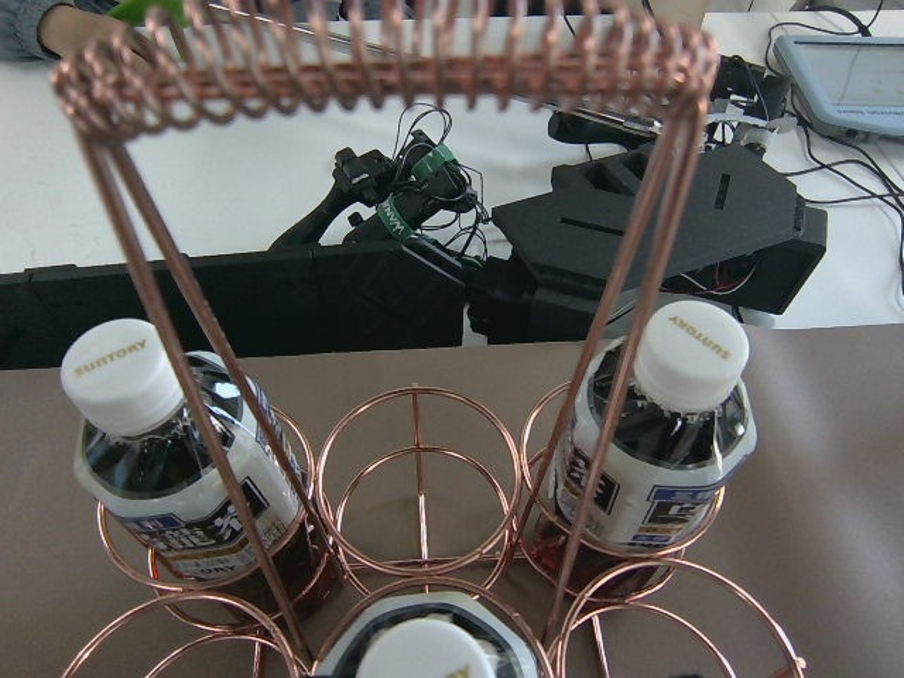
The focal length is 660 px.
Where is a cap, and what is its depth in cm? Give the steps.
Position in the image: (117, 375)
Edges: (96, 326), (141, 433)
Apparent size = √((141 - 96)² + (433 - 326)²) = 116 px
Real size ≈ 3.4 cm
Depth = focal length × real size / apparent size = 660 × 3.4 / 116 = 19.3 cm
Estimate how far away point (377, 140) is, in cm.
76.4
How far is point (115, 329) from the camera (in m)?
0.190
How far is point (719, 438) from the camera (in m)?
0.208
